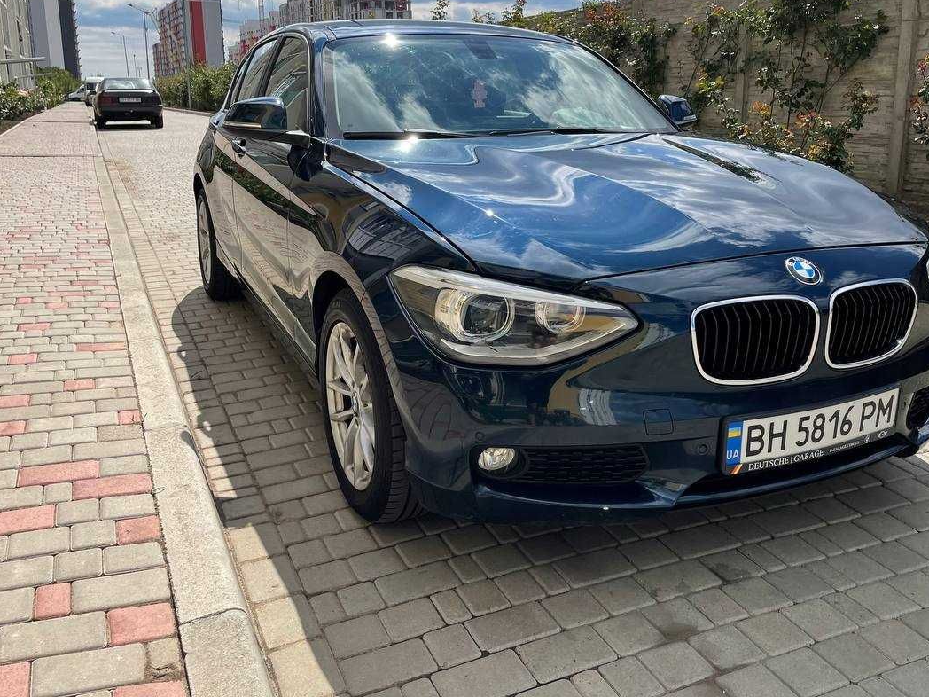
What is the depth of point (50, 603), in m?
2.45
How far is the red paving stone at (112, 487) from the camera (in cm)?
311.5
